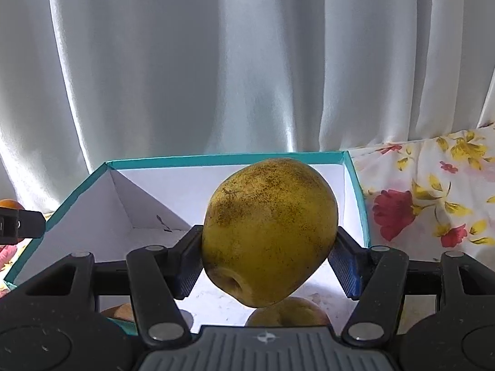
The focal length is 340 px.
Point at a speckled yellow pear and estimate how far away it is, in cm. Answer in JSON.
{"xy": [269, 229], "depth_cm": 10.6}
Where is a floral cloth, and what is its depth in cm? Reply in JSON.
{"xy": [489, 209], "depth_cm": 35.5}
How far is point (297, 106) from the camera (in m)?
0.464
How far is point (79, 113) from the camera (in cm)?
39.2
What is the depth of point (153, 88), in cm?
41.9
